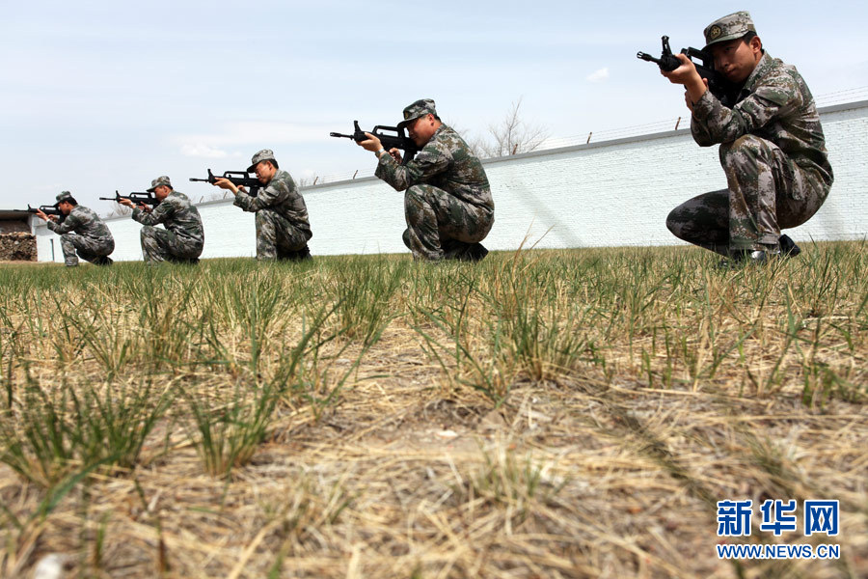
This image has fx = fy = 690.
Edge to edge, the camouflage trousers at (749, 201) spans 48 centimeters.
The soldier in camouflage uniform at (753, 149) is roughly 54 centimeters across.
The camouflage cap at (728, 28) appears at a camera distance of 284 centimeters.
